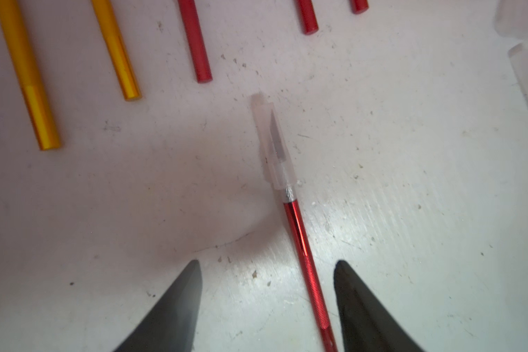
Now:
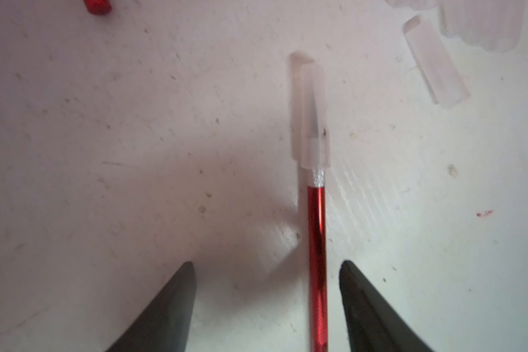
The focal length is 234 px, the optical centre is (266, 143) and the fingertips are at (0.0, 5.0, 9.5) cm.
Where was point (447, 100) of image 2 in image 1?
out of view
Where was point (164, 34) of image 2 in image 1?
[343, 49]
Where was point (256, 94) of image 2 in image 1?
[398, 96]
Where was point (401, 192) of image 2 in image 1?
[500, 183]
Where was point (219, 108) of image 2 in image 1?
[373, 104]
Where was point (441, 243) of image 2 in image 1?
out of view
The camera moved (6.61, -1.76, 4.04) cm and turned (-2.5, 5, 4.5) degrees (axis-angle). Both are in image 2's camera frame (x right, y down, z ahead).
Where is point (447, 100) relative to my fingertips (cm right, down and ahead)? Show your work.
Match in image 1: out of view, so can't triangulate
Estimated depth ≈ 12.3 cm
Right of the camera ≈ 9.5 cm
Down from the camera ≈ -2.1 cm
Offset = (right, down, depth) - fingertips = (9.5, -2.1, 12.3) - (0.0, 5.0, 9.5) = (9.5, -7.1, 2.8) cm
Would the fingertips close on that exact spot? no
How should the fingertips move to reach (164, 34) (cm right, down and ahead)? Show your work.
Match in image 1: (343, 49)
Lens distortion: small
Corrected for the turn = (343, 49) rotated by (2.5, -5, -4.5) degrees = (314, 34)
Parallax in x = 314 - 164 = 150 px
Pixels from centre = 314 - 266 = 48 px
Depth = (focal length × move right - pixels from centre × move ahead) / parallax = (234 × 6.61 - 48 × 4.04) / 150 = (1546.74 - 193.92) / 150 = 1352.82 / 150 = 9.0 cm
Right of the camera ≈ -4.0 cm
Down from the camera ≈ -4.0 cm
Offset = (right, down, depth) - fingertips = (-4.0, -4.0, 9.0) - (0.0, 5.0, 9.5) = (-4.0, -9.0, -0.5) cm
Would the fingertips close on that exact spot? no
